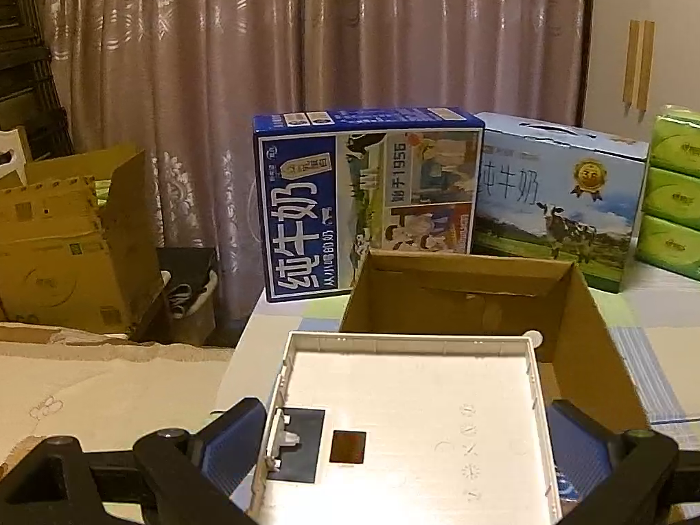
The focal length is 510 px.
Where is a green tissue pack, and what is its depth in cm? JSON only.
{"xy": [688, 201], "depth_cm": 69.1}
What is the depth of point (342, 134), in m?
0.561
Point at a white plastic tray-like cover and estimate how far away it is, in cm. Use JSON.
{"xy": [456, 464], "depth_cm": 13.8}
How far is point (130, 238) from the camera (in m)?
1.107
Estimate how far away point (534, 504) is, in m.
0.128
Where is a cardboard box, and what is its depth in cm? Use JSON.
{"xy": [345, 182], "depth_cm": 59.1}
